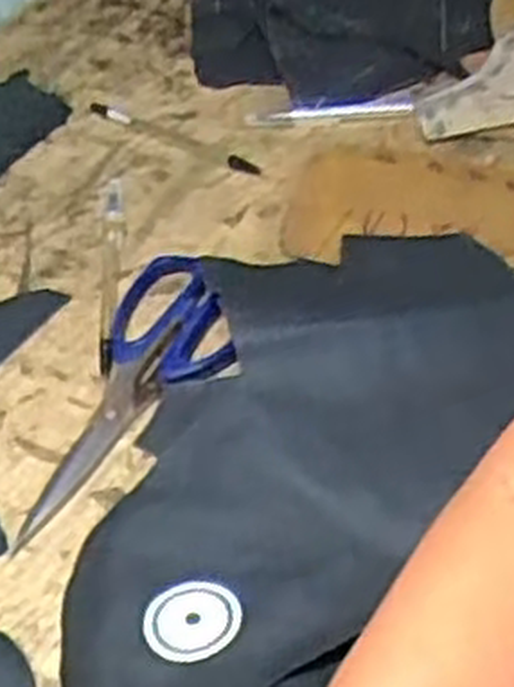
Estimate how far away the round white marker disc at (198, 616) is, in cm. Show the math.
Opposite edges: (141, 623), (243, 623)
Actual span ≈ 4.3 cm
Span in pixels = 243 − 141 = 102 px
Focal length ≈ 1130 px
Distance = focal length × actual span ÷ span in pixels = 1130 × 4.3 ÷ 102 = 47.6 cm
